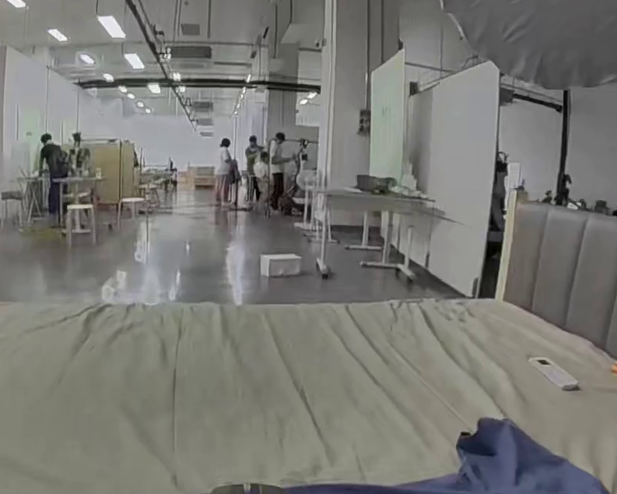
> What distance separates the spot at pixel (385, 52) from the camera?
6.285 meters
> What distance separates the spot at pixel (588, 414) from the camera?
0.708 meters
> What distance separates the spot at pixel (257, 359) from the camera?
0.866 meters
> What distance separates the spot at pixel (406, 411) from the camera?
0.707 meters
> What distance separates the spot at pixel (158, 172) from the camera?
7.196 meters
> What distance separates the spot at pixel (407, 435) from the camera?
0.631 meters
